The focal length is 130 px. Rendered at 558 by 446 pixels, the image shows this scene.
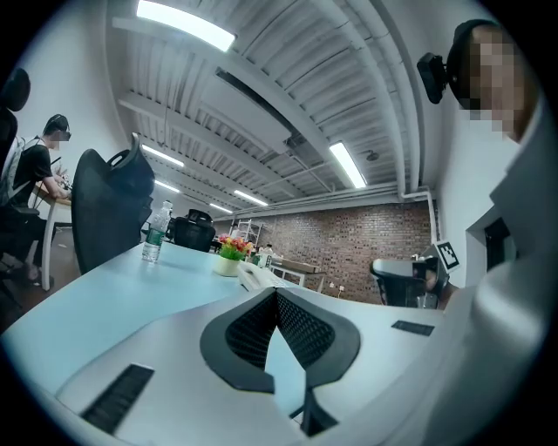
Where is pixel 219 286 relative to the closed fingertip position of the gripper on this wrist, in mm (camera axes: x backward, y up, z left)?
(-297, -167, 217)

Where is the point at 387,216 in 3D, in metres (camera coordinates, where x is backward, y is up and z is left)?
(-2.481, 0.141, -2.426)

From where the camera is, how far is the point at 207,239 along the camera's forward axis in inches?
52.68

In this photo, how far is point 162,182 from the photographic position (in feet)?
12.429

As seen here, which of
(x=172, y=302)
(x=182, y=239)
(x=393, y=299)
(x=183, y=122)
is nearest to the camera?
(x=393, y=299)

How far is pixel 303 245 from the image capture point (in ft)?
13.388

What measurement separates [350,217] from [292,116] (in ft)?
8.860

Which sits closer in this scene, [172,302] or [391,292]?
[391,292]

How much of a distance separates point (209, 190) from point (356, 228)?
207.39 inches

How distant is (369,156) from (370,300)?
2.825 m

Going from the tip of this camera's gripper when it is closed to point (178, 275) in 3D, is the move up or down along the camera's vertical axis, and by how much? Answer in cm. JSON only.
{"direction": "down", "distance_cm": 12.4}

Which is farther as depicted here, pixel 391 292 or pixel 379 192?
pixel 379 192

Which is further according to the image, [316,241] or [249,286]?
[316,241]

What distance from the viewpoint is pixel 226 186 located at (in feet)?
13.890

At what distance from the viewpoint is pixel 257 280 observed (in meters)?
0.446

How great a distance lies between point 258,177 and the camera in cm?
394.9

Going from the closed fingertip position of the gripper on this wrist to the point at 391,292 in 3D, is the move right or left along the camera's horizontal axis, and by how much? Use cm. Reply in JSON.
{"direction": "right", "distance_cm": 19.5}

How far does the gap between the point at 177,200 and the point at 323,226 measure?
5229 mm

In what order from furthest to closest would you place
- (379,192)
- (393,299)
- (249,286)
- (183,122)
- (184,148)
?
(184,148) → (379,192) → (183,122) → (249,286) → (393,299)

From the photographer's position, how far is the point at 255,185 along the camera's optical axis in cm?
453.2

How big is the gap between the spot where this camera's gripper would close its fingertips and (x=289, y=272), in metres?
1.638

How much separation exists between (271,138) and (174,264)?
2216mm

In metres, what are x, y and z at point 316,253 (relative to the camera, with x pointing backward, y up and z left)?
(-3.656, -0.876, -1.068)

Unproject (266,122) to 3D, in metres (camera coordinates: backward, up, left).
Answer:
(-1.658, 1.482, 0.198)

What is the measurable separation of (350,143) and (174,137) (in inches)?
157.88

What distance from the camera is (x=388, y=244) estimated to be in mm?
2332

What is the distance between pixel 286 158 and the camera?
2907mm
